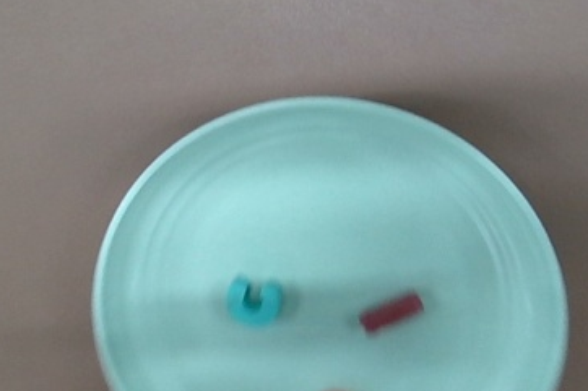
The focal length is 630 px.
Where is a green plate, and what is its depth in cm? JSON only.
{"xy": [424, 156], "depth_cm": 24.8}
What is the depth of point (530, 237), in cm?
24.5
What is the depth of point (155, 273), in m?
0.277
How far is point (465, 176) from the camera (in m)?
0.245
